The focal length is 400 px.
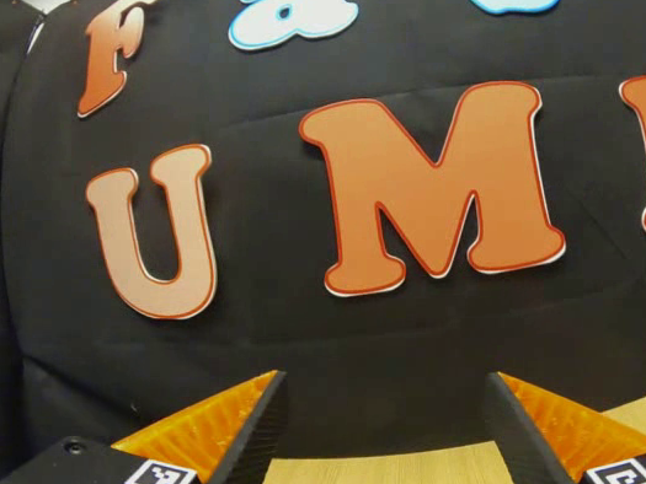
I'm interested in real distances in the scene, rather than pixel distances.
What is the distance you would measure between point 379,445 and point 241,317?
1.160 ft

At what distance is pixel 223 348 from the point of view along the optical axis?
623 mm

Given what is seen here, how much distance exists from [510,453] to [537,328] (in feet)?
1.70

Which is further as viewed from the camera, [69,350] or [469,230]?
[69,350]

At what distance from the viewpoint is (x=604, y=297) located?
1.603 feet

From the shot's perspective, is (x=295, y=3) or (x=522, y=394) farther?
(x=295, y=3)

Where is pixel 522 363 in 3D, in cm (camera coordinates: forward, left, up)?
(54.1, -31.1, -23.0)

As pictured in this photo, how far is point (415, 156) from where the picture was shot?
529 millimetres

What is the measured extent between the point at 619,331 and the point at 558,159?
34.3cm

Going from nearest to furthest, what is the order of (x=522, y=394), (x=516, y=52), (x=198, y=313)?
(x=522, y=394)
(x=516, y=52)
(x=198, y=313)

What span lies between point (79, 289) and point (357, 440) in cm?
60.8

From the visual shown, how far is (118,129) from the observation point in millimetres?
624

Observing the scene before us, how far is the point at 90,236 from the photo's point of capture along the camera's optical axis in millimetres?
647

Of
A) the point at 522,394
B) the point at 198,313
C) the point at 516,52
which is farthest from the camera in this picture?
the point at 198,313

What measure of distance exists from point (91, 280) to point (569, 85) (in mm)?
923

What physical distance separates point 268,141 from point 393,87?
21.2cm

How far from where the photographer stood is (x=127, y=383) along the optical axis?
66.5 cm

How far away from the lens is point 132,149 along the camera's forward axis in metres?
0.62

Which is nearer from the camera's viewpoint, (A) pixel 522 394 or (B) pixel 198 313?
(A) pixel 522 394

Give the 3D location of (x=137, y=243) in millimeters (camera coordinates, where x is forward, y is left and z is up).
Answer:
(630, 327, -9)

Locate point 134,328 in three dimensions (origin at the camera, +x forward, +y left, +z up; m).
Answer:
(0.646, 0.351, -0.184)

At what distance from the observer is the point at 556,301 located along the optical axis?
517mm

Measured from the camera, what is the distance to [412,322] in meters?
0.57
